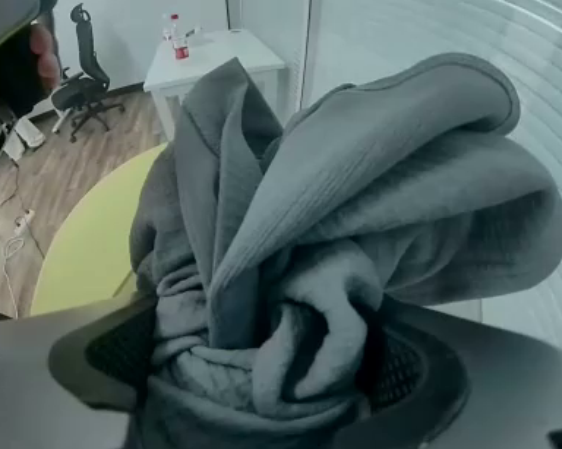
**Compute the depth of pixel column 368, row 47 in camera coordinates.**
1.3 feet

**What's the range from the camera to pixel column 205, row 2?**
4.9 feet

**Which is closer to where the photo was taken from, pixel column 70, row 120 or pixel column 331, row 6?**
pixel column 331, row 6

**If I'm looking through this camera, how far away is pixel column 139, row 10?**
4.3 feet

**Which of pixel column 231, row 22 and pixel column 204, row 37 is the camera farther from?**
pixel column 231, row 22

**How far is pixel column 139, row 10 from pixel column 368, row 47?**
8.3 feet

